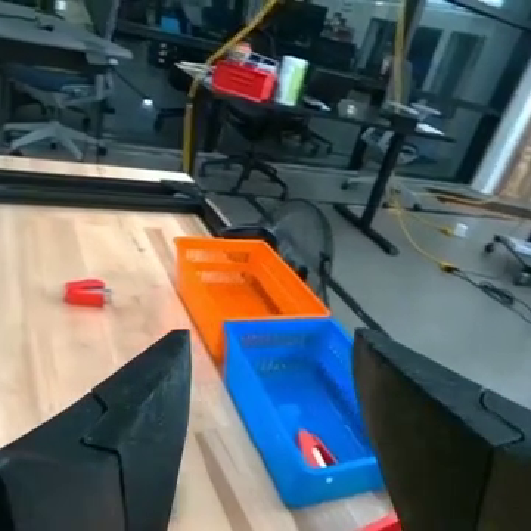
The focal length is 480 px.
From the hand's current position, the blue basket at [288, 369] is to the right.
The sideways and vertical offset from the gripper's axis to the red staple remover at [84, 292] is 15.6 cm left and 13.1 cm down.
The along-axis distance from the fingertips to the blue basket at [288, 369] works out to 28.6 cm.
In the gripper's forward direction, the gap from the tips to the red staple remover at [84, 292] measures 32.8 cm.
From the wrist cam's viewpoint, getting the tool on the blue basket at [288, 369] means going down.
